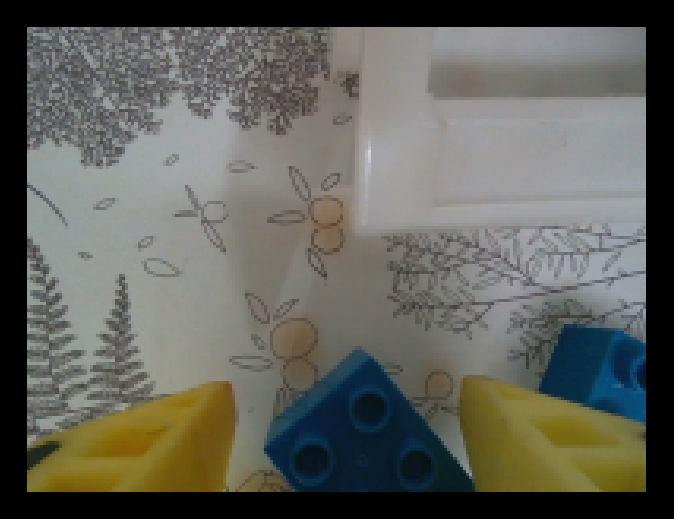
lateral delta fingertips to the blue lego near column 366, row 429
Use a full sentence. I need to move sideways to line up with the blue lego near column 366, row 429, and the move is 0.4 centimetres right.
